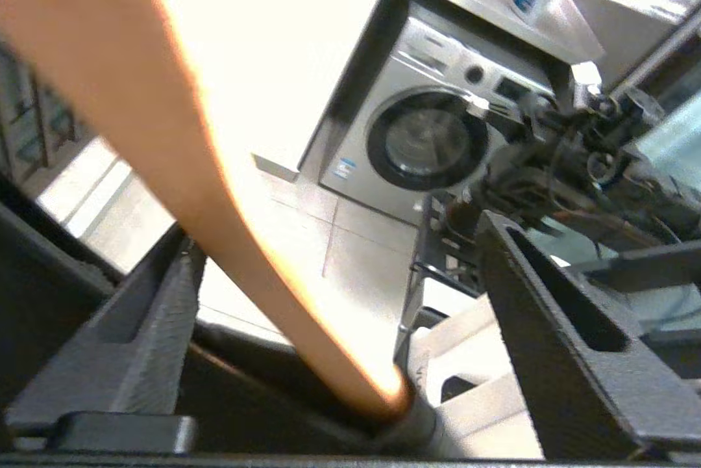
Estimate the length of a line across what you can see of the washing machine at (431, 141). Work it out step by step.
Physical size ≈ 74.9 cm
Edges: (392, 216), (487, 39)
Size in the image = √((487 − 392)² + (216 − 39)²) = 201 px
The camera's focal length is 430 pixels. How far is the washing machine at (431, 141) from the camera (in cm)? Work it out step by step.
Depth = focal length × physical size / size in the image = 430 × 74.9 / 201 = 160.2 cm
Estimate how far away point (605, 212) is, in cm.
55.7
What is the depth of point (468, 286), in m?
0.618
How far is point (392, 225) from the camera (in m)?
1.893
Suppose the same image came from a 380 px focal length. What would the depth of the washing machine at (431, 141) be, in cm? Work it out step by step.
Depth = focal length × physical size / size in the image = 380 × 74.9 / 201 = 141.6 cm
